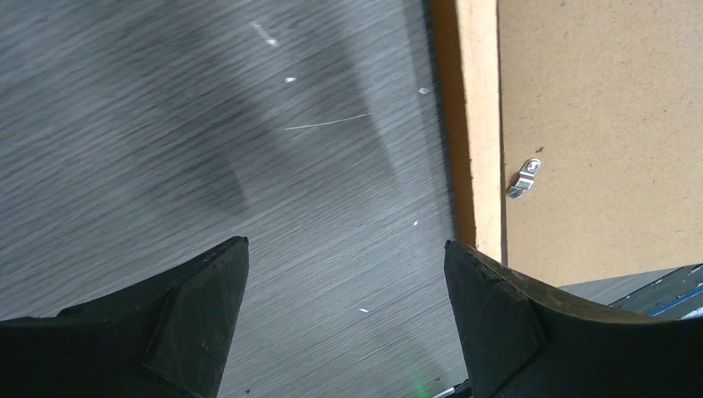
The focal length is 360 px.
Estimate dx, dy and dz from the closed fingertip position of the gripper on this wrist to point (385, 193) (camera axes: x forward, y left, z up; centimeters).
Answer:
(2.8, -2.0, 2.2)

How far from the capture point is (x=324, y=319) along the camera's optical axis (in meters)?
0.219

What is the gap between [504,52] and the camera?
14.5 cm

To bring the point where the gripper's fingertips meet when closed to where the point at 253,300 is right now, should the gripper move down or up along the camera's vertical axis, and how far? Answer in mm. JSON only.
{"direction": "down", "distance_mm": 35}

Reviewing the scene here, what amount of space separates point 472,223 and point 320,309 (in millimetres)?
101

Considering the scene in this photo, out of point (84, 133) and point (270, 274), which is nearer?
point (84, 133)

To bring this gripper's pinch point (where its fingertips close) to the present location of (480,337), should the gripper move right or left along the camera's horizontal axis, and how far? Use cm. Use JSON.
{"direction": "right", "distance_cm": 4.2}

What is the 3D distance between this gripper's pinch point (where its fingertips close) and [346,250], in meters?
0.043

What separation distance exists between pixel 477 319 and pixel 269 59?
0.368ft

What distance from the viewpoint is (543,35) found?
5.71 inches

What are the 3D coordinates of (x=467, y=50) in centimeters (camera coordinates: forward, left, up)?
(12.7, -4.2, 5.4)

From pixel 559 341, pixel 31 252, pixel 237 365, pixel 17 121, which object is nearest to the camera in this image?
pixel 559 341

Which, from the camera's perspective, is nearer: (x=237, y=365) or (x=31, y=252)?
(x=31, y=252)

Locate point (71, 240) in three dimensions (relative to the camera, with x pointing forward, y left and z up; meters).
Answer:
(0.143, 0.113, -0.016)

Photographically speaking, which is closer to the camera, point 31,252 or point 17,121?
point 17,121

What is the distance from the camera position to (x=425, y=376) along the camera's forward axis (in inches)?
11.94

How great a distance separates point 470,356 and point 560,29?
13.3 cm

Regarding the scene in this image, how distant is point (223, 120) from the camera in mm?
135

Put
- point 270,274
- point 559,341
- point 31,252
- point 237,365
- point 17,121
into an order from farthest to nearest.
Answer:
point 237,365 > point 270,274 > point 31,252 > point 17,121 > point 559,341

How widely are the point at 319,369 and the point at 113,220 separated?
168mm

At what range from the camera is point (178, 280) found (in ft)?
0.317

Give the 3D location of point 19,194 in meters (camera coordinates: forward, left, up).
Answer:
(0.128, 0.120, 0.002)

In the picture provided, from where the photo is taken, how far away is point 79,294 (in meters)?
0.158

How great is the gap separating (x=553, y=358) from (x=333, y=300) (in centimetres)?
15.3

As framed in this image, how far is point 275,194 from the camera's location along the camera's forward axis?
0.159 meters

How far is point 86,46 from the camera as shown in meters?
0.110

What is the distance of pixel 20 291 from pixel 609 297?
1.360 ft
